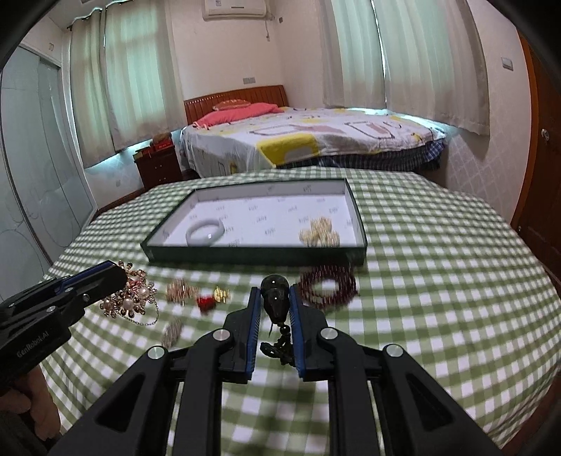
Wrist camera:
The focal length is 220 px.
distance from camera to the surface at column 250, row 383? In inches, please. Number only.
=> 6.1
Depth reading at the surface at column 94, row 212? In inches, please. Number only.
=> 73.5
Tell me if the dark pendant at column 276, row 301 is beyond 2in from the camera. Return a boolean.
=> true
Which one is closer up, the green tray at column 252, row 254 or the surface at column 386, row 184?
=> green tray at column 252, row 254
